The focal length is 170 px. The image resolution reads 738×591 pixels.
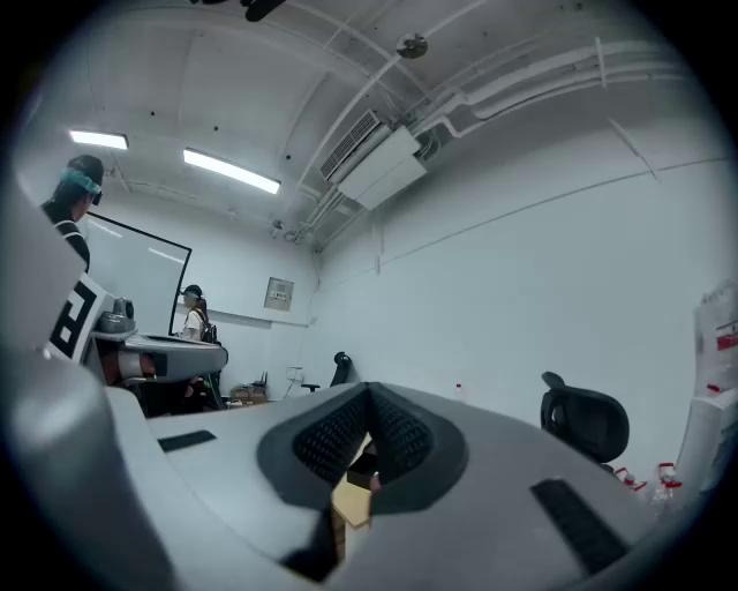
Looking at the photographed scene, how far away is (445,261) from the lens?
1436mm

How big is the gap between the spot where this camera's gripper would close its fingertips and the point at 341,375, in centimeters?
209.1

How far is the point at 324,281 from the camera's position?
3.246 meters

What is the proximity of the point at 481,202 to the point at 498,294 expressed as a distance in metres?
0.843

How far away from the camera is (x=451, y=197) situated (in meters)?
1.527

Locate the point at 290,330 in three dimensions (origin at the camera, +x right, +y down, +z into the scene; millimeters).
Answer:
(-1541, 654, 3081)

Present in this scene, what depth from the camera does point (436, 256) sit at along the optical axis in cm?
151.8

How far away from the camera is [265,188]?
1767mm

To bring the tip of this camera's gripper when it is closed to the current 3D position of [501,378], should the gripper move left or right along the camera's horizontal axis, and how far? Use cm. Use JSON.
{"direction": "right", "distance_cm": 84.7}

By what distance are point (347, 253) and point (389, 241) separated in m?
0.902

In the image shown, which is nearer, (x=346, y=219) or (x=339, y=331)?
(x=339, y=331)

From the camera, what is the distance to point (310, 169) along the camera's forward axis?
2.080m

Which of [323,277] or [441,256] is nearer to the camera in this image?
[441,256]

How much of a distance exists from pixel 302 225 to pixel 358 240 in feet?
3.766

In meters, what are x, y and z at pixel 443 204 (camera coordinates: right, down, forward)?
(0.736, -0.935, 1.589)

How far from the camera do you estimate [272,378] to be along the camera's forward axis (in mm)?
2711

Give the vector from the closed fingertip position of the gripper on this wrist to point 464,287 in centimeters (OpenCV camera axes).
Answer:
(73.1, -11.7, 115.7)

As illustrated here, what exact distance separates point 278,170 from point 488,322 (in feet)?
10.385

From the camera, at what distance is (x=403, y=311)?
168.3cm

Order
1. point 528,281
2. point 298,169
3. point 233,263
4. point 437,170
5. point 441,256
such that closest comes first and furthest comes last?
point 528,281, point 441,256, point 437,170, point 298,169, point 233,263

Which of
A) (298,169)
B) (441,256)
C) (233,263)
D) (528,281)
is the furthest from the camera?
(233,263)

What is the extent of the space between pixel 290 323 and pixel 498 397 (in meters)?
3.222

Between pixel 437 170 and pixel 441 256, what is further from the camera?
pixel 437 170

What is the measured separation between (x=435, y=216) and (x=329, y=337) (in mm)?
2213

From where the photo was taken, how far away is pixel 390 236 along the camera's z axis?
2149 mm

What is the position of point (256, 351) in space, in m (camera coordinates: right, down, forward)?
(-2.002, 0.965, 2.636)

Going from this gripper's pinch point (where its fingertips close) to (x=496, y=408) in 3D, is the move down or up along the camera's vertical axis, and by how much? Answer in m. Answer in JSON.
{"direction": "down", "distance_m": 0.679}
